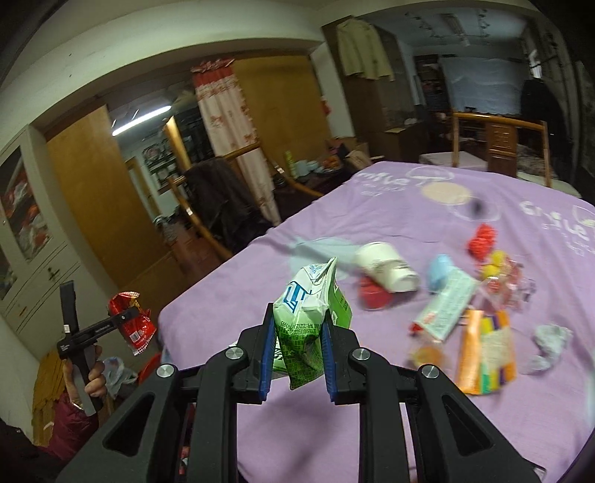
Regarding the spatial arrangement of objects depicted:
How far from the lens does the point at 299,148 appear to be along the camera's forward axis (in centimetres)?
219.7

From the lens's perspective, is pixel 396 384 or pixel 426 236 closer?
pixel 396 384

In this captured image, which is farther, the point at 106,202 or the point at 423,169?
the point at 106,202

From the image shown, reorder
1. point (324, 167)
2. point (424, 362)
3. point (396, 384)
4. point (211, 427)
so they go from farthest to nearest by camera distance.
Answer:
point (324, 167) > point (424, 362) > point (396, 384) > point (211, 427)

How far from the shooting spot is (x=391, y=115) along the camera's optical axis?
2046 millimetres

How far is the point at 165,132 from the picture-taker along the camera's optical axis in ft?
10.44

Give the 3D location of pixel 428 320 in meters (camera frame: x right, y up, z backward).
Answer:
(0.163, -0.084, -0.246)

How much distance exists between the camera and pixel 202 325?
37.4 cm

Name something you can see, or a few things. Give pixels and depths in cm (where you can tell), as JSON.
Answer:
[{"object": "counter", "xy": [304, 433], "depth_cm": 19.8}, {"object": "white paper cup", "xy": [387, 266], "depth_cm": 31.3}, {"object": "red lid", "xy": [374, 295], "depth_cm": 31.4}, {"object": "orange packet", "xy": [483, 357]}, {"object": "crumpled grey paper ball", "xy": [550, 344]}]

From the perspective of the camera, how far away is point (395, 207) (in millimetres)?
550

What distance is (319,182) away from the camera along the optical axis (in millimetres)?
1906

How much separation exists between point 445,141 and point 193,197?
3.22 m

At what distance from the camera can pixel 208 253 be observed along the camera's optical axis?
2.89 m

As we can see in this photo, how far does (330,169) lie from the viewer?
6.966 feet

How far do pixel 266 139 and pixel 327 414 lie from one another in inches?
83.74

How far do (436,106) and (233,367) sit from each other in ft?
18.00

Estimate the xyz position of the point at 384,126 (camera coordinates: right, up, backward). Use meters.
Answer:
(0.889, 1.320, -1.998)

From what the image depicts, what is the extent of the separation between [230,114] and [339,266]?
69.94 inches
